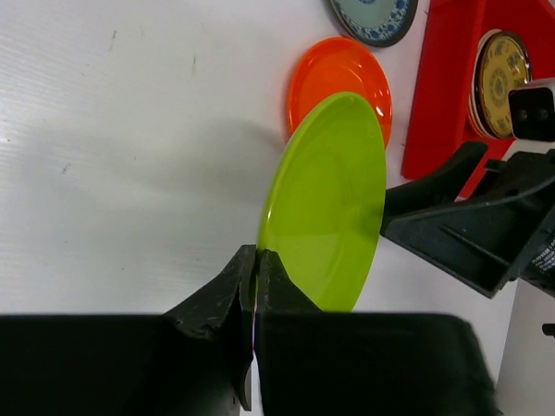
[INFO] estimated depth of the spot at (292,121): 36cm
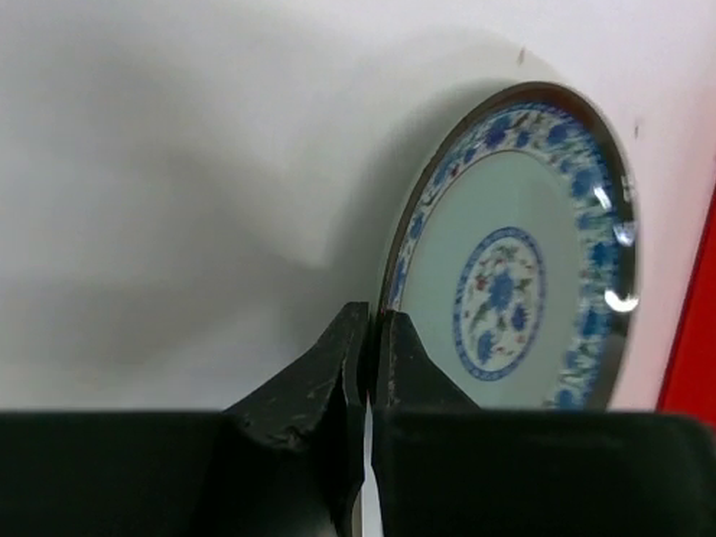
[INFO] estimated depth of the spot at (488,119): 17cm
